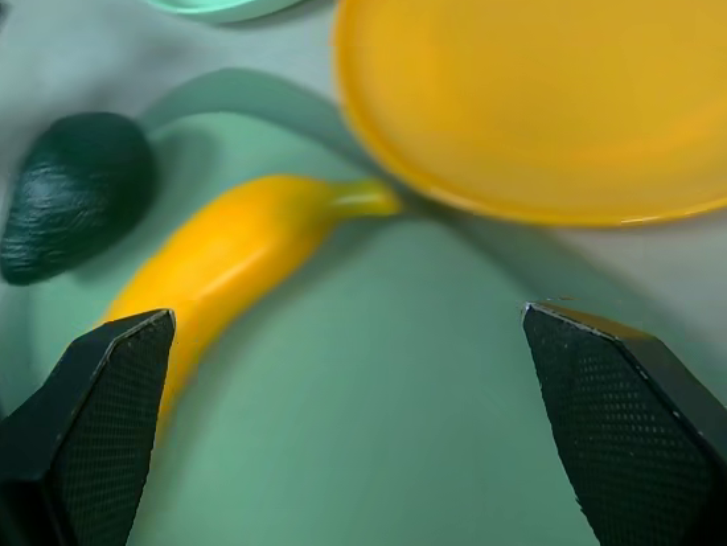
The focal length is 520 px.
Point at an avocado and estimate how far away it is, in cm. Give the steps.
Pixel: (82, 192)
Endpoints: (3, 231), (149, 145)
Apparent size = √((149 - 3)² + (231 - 145)²) = 169 px
Physical size ≈ 7.3 cm
Distance from the camera = focal length · physical size / apparent size = 520 · 7.3 / 169 = 22.5 cm
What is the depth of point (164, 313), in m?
0.099
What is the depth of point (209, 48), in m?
0.269
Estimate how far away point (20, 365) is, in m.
0.244
